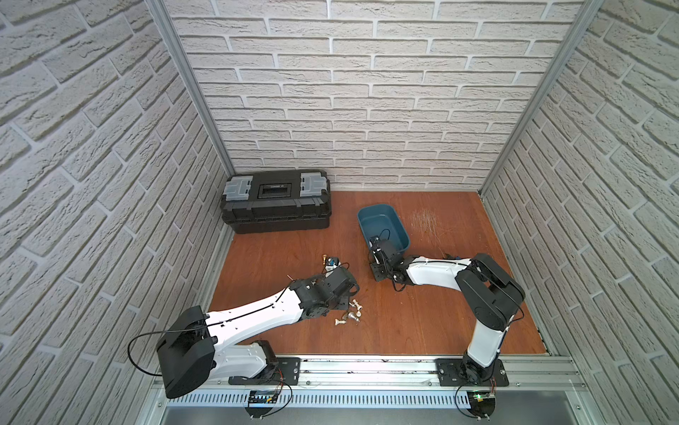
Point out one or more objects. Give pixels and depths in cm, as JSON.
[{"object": "black toolbox grey latches", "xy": [286, 200], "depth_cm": 95.4}, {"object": "aluminium front rail", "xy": [322, 374], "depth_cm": 77.0}]
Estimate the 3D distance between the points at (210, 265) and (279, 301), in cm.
65.1
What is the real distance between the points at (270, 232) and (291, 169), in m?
0.312
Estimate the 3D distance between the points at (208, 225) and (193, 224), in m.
0.105
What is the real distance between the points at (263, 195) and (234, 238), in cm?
24.1
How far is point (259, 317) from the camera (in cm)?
48.7
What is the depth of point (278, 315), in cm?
51.0
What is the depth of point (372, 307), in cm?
87.8
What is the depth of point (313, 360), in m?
0.789
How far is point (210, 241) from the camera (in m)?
1.029
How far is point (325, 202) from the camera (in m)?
0.961
